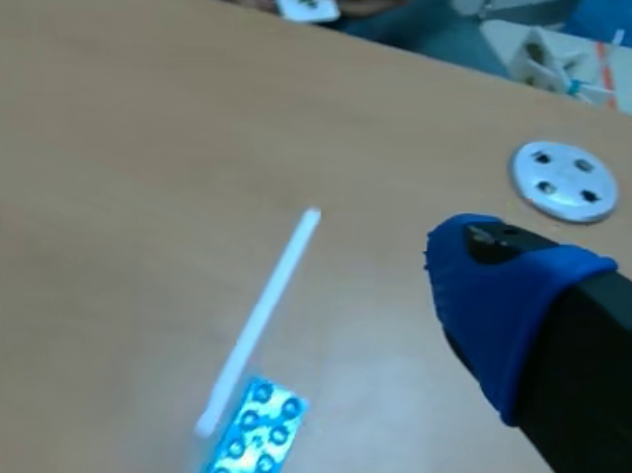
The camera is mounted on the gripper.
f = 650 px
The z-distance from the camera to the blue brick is 32.3 cm.
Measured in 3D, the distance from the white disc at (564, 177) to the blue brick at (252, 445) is 31.0 cm.
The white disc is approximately 7.9 cm in width.
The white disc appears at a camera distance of 46.7 cm.
